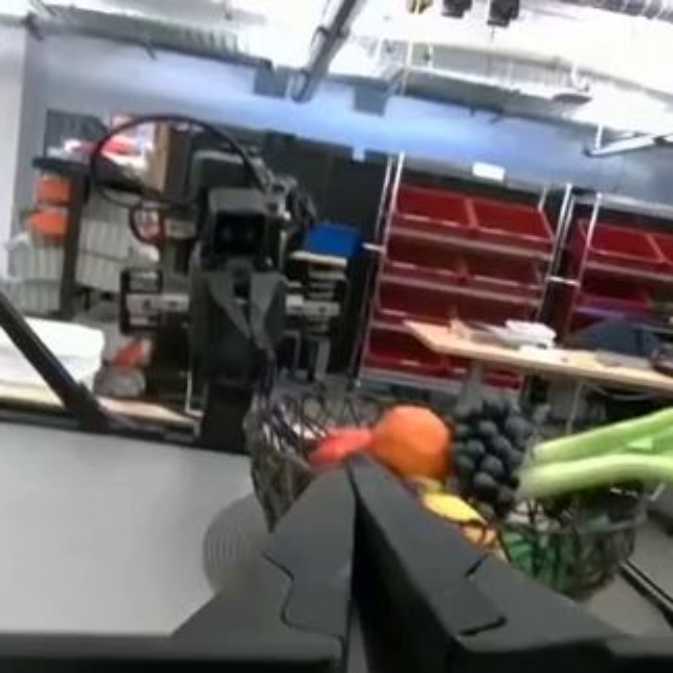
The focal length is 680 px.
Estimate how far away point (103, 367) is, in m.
2.75
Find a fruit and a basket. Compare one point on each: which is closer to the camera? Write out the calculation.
Fruit: at (409, 444), depth ≈ 54.1 cm
Basket: at (565, 534), depth ≈ 39.8 cm
Comparison: 39.8 < 54.1
Answer: basket
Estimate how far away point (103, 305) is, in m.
2.81
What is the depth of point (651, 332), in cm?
327.4
